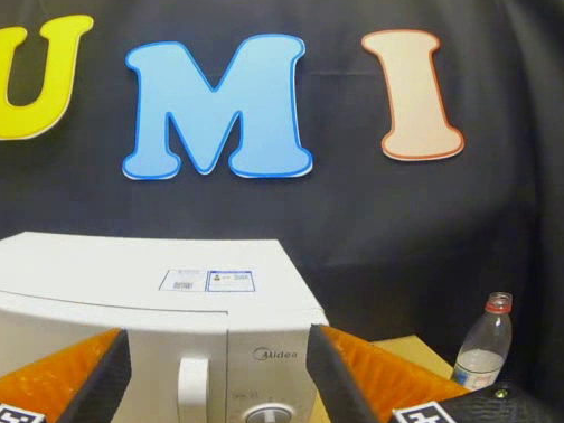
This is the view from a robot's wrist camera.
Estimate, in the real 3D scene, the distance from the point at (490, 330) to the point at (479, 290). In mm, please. 323 millimeters.
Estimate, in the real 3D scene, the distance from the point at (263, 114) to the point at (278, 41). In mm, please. 167 millimeters.
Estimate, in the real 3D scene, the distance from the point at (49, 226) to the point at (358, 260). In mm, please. 570 millimeters.
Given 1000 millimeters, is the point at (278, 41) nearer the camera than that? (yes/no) Yes.
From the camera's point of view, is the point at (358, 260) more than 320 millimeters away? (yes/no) Yes.
